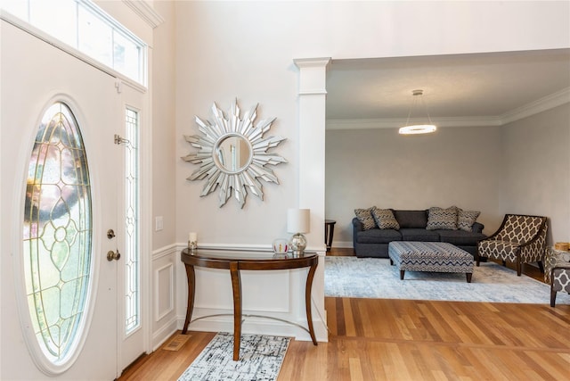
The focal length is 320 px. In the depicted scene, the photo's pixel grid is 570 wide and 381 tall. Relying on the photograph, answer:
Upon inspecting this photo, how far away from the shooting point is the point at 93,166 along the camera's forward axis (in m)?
2.07

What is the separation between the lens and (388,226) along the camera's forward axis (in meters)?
6.82

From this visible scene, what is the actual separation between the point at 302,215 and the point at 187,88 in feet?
5.47

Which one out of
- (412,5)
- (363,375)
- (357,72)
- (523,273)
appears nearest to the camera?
(363,375)

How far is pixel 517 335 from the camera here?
306cm

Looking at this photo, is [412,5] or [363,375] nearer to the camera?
[363,375]

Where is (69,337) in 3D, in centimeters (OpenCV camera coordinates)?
(-127, 87, 191)

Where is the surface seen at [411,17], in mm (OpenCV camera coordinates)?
(1119, -1523, 2850)

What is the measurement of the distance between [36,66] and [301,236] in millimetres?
2119

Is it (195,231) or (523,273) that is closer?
(195,231)

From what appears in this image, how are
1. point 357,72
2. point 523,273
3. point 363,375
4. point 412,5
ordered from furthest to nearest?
point 523,273 → point 357,72 → point 412,5 → point 363,375

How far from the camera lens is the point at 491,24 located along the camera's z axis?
109 inches

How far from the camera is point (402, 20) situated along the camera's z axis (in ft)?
9.39

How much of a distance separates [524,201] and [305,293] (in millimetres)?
5795

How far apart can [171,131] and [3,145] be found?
1.62 meters

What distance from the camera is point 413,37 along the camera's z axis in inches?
112

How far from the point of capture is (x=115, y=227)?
7.49 feet

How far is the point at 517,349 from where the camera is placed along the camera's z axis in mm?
2773

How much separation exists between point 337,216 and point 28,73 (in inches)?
262

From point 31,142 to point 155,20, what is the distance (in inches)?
63.5

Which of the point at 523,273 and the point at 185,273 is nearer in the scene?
the point at 185,273

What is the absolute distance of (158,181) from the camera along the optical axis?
2834mm

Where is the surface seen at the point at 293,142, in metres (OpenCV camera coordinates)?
(0.08, -0.45, 3.00)
